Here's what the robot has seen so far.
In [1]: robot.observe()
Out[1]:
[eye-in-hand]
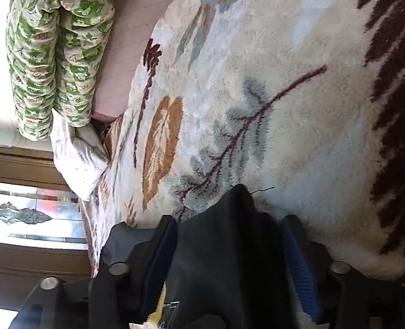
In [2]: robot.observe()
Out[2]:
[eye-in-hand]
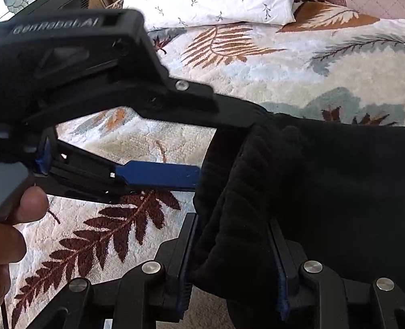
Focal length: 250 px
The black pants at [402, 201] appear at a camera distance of 10 centimeters.
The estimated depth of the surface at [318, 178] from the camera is 13 centimeters.
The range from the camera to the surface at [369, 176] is 12 centimeters.
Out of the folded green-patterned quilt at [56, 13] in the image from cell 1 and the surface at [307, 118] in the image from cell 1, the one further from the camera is the folded green-patterned quilt at [56, 13] in the image from cell 1.
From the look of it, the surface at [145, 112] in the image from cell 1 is 38 centimeters from the camera.
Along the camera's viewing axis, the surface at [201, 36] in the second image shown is 39 centimeters out.
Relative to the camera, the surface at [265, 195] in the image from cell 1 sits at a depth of 12 centimeters.
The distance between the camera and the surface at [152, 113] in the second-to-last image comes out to 35 centimeters.
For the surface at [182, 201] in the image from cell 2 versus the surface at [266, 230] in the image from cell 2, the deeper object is the surface at [182, 201] in the image from cell 2.
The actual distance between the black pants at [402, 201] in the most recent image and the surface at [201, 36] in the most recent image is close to 39 centimeters.
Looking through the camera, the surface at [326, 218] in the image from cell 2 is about 12 centimeters away.
